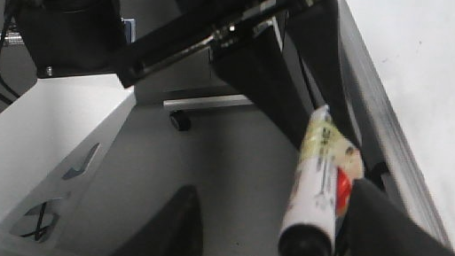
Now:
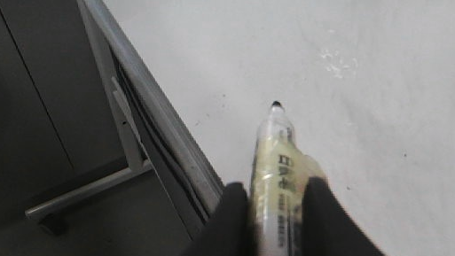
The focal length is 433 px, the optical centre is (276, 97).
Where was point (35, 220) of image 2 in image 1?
[168, 111]
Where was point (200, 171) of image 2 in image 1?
[376, 102]
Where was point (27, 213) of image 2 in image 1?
[164, 104]
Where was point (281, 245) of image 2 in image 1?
moved
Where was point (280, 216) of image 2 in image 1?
moved
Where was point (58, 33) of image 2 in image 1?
out of view
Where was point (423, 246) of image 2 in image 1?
out of view
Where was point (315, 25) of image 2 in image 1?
out of view
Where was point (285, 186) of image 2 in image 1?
moved
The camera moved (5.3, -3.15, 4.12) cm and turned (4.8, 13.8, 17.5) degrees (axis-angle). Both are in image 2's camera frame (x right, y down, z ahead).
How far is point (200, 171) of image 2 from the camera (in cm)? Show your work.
Same point in image 1: (376, 102)
Lens distortion: small
Without the rotation = (376, 102) rotated by (-4.8, -13.8, -17.5) degrees = (274, 123)
Shift in x = 274 - 200 = 74 px
Pixels from centre = 274 - 276 = -2 px
Depth = (focal length · move right - pixels from centre · move ahead) / shift = (433 · 5.3 - (-2) · 4.12) / 74 = (2294.9 - (-8.24)) / 74 = 2303.14 / 74 = 31.1 cm
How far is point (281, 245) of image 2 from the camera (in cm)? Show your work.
Same point in image 1: it moved, so can't triangulate
Depth by eye ≈ 9.1 cm
